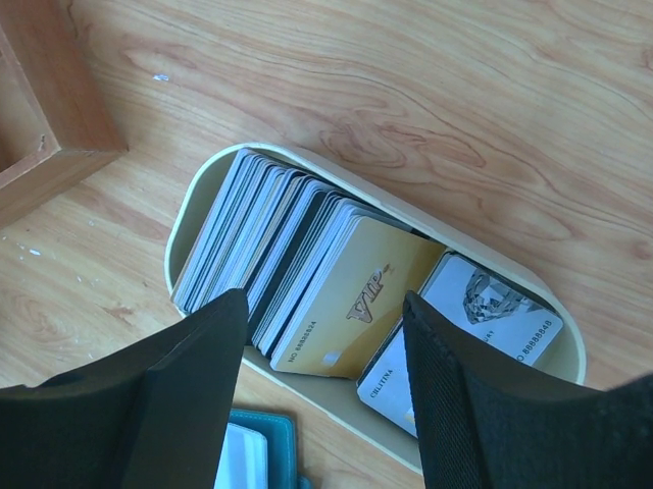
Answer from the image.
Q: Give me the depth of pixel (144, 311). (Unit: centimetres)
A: 28.0 centimetres
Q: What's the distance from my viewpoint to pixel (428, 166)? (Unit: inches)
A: 8.4 inches
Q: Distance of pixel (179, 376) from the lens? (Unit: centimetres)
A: 8.9 centimetres
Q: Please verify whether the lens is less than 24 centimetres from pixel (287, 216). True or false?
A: True
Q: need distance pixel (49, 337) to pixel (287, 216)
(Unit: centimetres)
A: 22.8 centimetres
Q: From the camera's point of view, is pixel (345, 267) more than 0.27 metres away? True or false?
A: False
